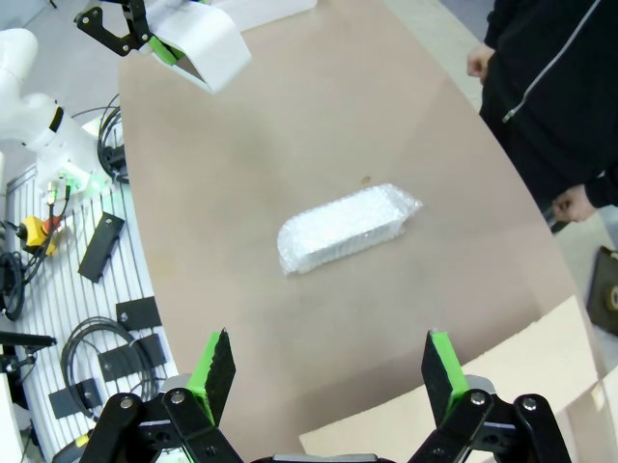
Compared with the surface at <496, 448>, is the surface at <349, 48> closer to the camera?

no

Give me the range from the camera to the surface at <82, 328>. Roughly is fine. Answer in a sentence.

Its depth is about 620 mm.

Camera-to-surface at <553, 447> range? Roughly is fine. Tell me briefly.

61 mm.

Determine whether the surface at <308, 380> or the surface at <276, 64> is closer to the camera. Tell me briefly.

The surface at <308, 380>, I think.

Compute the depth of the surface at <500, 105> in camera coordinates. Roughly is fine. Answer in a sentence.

The depth is 593 mm.

